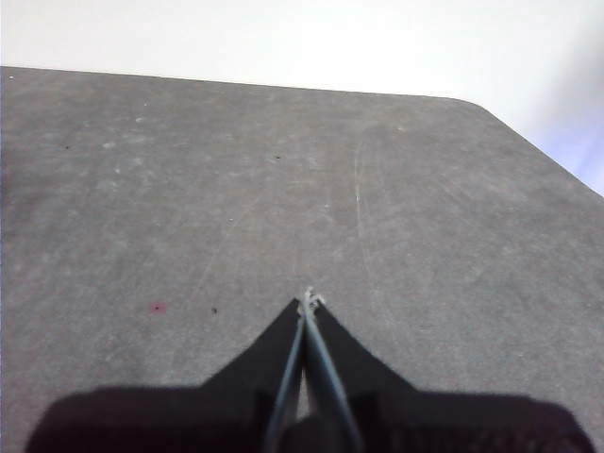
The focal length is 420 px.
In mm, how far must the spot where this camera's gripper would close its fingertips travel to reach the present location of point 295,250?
223

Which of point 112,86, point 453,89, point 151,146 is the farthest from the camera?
point 453,89

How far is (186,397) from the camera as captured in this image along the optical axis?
5.5 centimetres

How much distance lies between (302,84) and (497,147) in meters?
0.334

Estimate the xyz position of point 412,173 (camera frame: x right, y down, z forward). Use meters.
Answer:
(0.124, -0.062, 0.510)

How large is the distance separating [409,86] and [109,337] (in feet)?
2.143

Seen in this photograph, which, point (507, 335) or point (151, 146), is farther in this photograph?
point (151, 146)

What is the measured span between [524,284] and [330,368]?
12.52 inches

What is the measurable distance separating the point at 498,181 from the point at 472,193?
0.195 feet

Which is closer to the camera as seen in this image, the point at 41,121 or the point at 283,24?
the point at 41,121

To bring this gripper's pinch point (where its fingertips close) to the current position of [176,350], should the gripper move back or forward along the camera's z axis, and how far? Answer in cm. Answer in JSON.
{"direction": "forward", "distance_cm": 12.7}

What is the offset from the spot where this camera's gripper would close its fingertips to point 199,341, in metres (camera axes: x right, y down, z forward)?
(-0.069, 0.047, 0.134)

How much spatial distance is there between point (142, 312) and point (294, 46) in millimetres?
549

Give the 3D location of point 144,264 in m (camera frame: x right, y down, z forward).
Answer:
(-0.124, 0.030, 0.322)

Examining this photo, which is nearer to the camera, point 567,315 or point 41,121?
point 567,315

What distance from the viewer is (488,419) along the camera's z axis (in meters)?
0.054

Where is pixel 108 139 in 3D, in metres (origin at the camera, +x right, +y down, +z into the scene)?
(-0.232, -0.099, 0.492)

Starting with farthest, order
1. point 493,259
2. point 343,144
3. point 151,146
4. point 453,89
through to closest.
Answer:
point 453,89 > point 343,144 > point 151,146 > point 493,259

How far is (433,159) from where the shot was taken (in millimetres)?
553

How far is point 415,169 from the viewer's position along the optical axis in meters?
0.519

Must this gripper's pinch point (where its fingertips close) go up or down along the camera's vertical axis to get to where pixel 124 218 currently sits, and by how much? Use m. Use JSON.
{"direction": "up", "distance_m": 0.032}

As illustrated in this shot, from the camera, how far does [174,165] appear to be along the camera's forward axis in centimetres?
45.9

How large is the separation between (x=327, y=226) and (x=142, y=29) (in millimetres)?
490

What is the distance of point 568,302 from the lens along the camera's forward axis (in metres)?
0.340

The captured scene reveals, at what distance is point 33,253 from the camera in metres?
0.318

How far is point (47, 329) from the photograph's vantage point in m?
0.262

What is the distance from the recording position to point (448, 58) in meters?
0.728
